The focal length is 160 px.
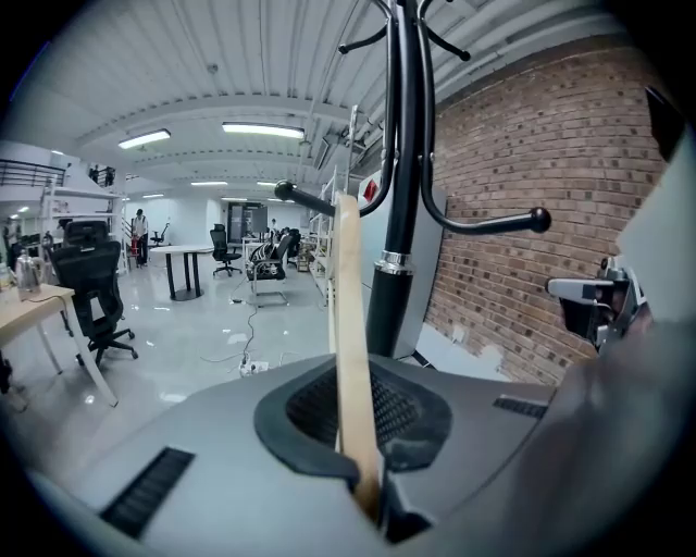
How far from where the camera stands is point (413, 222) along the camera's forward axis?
168 millimetres

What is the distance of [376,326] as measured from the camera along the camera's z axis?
197mm

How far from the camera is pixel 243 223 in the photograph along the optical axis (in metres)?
4.024

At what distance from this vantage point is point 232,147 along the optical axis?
2.535 metres

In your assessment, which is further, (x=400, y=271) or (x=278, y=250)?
(x=278, y=250)

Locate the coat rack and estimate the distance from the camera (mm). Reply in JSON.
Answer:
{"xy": [397, 218], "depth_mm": 167}

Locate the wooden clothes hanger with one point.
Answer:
(349, 327)

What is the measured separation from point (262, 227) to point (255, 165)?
1695mm

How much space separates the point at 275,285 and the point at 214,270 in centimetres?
191.8

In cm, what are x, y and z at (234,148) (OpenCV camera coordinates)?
(-246.5, -281.8, 259.2)

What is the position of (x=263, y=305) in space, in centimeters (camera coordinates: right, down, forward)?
(-113.9, 37.9, 207.3)

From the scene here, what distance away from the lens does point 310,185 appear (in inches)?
174.43

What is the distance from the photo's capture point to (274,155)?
10.166 ft

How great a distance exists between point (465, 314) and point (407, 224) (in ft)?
3.981

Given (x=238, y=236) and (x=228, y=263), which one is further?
(x=238, y=236)

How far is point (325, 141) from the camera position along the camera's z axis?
2.336 meters

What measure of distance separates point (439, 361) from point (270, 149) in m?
4.655

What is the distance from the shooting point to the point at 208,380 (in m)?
0.831

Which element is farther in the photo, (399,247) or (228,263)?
(228,263)
